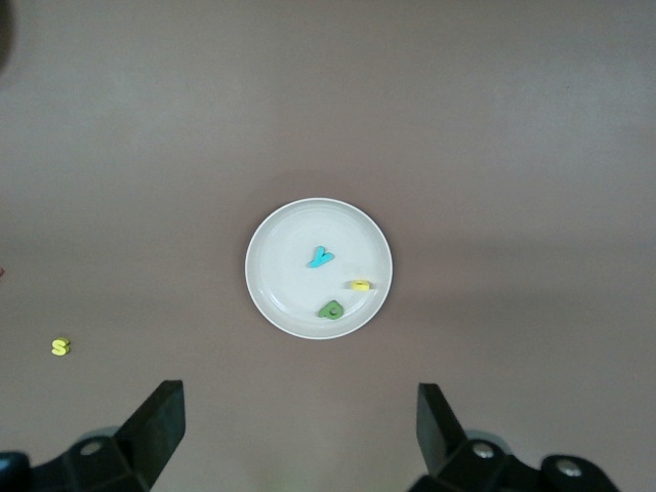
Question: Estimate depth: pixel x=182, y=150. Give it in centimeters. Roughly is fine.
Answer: About 52 centimeters

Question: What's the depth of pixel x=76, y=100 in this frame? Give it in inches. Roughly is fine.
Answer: About 20 inches

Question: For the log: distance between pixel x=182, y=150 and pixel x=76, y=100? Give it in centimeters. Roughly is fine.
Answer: About 15 centimeters

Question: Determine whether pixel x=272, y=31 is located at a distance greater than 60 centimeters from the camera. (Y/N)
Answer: N

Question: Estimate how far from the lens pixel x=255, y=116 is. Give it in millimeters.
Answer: About 514 millimeters

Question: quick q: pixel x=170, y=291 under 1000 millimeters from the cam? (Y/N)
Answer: Y

